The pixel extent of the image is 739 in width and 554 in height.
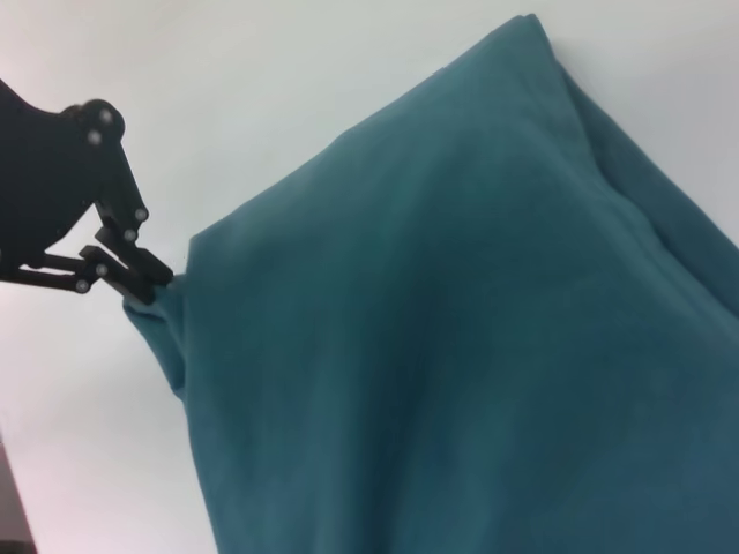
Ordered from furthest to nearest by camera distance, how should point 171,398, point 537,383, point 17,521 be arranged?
point 17,521, point 171,398, point 537,383

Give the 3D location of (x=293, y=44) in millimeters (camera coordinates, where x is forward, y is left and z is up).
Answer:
(432, 50, 144)

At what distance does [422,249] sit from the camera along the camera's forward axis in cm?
30.8

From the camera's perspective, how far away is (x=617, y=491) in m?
0.26

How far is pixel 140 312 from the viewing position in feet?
1.10

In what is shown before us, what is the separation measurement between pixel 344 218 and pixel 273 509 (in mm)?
130

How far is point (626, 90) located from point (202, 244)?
0.732 feet

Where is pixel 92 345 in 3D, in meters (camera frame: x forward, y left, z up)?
(0.389, 0.156, -0.037)

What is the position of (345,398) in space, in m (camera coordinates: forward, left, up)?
(0.292, 0.013, -0.050)

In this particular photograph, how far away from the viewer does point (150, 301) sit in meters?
0.33

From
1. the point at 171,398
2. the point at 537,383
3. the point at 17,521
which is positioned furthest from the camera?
the point at 17,521

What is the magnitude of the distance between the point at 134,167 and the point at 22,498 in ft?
0.64

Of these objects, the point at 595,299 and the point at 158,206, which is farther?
the point at 158,206

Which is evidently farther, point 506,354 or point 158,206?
point 158,206

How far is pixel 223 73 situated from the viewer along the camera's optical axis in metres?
0.44

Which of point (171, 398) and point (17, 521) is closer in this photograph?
point (171, 398)

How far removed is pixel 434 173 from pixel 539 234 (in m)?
0.05

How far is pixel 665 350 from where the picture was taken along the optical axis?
275mm

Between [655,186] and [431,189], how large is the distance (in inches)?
3.94

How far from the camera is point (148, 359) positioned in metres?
0.38

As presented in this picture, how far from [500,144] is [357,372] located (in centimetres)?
12.1

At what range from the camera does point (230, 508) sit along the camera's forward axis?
0.30 metres

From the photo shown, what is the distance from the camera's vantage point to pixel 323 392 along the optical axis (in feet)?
0.98
